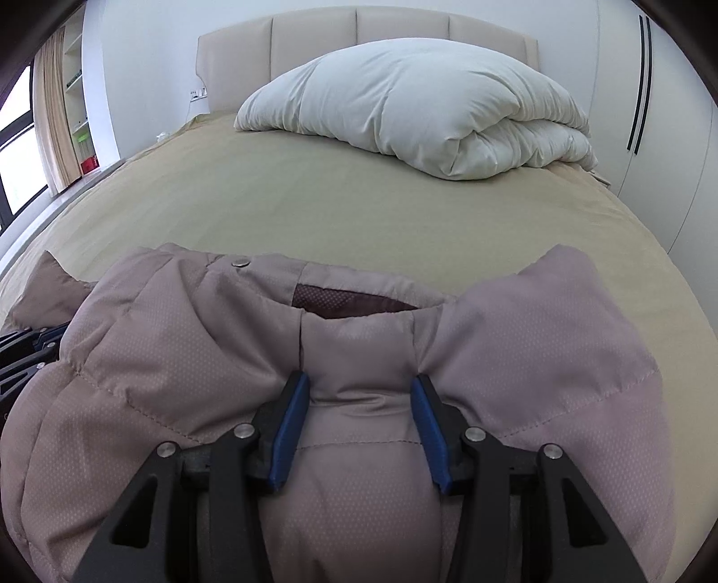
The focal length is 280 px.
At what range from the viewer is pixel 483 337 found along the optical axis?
11.1 centimetres

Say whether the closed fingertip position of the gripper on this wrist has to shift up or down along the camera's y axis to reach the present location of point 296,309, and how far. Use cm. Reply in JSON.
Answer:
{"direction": "up", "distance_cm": 3.7}

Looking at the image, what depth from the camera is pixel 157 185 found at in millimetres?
424

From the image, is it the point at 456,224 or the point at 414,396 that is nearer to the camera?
the point at 414,396

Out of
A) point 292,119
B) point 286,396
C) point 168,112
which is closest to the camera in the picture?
point 286,396

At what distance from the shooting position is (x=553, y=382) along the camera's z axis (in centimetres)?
9.1

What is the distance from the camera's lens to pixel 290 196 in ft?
1.068

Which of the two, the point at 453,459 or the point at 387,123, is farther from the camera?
the point at 387,123

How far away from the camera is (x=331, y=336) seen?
0.124 meters

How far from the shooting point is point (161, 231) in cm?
28.5

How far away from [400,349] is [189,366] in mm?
90

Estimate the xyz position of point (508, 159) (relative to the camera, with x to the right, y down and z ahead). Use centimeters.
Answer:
(25.2, -25.5, 36.5)

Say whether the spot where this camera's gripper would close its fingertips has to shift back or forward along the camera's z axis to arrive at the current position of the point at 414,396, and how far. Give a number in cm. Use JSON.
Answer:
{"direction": "back", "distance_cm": 2.3}

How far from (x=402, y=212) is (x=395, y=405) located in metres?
0.229

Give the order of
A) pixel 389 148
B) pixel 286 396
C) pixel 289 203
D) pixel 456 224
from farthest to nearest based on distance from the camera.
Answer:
pixel 389 148, pixel 289 203, pixel 456 224, pixel 286 396

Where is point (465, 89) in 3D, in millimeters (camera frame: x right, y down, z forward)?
(146, -307, 269)

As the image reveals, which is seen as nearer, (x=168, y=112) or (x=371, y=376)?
(x=371, y=376)

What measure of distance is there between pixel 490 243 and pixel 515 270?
0.042 meters

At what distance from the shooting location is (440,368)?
0.388 ft

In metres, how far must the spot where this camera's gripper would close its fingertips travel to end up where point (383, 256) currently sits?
0.134

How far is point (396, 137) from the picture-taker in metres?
0.353

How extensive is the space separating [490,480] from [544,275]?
114 mm

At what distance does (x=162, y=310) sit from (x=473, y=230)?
0.902 ft

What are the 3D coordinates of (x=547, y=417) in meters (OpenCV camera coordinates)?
(0.077, 0.044, 0.088)

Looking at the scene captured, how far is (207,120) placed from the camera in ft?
3.518

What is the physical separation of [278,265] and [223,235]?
168mm

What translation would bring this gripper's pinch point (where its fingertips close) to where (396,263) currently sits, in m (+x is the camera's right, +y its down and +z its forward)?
(0.030, -0.075, 0.096)
